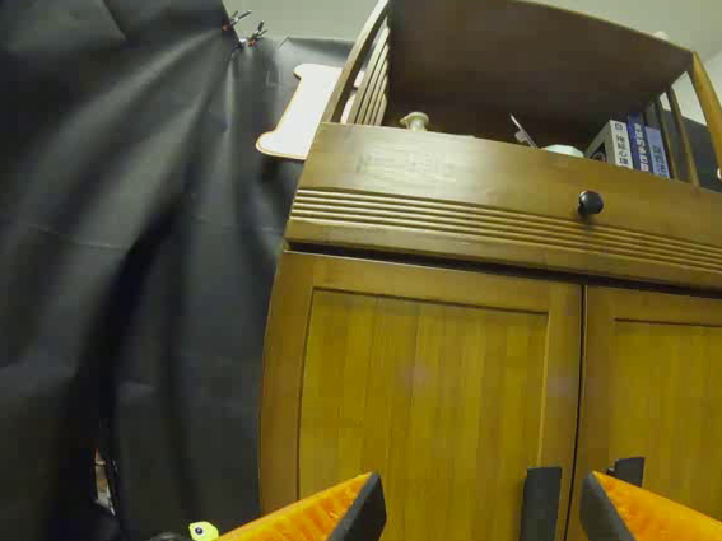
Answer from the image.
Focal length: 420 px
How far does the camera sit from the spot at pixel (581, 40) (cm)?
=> 53.9cm, roughly.
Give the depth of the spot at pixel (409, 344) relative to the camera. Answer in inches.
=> Close to 12.7in.
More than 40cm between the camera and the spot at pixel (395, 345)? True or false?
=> False.
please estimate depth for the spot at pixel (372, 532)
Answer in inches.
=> 4.7in from the camera.
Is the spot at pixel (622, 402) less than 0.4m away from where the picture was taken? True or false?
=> True.
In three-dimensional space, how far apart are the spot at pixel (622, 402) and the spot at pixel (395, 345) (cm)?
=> It's about 21.2cm.
